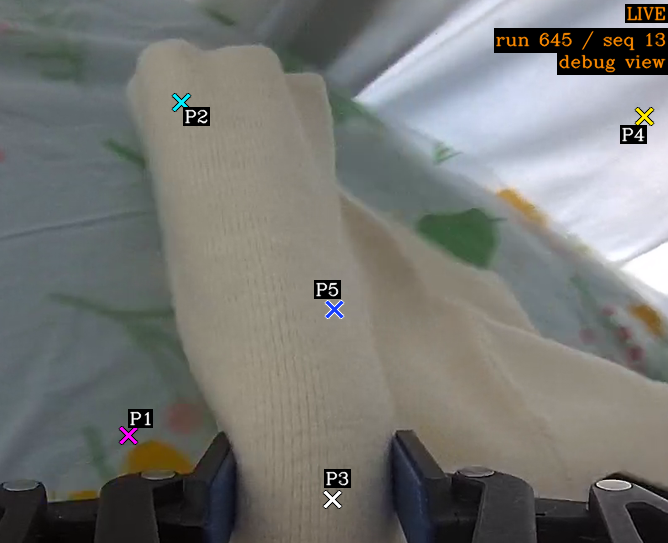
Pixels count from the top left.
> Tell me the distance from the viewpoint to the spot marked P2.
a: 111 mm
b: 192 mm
b
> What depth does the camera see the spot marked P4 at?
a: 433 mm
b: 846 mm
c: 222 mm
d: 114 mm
a
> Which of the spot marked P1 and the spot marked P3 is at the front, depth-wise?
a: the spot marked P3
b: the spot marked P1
a
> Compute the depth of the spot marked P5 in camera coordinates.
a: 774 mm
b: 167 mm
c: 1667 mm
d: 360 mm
b
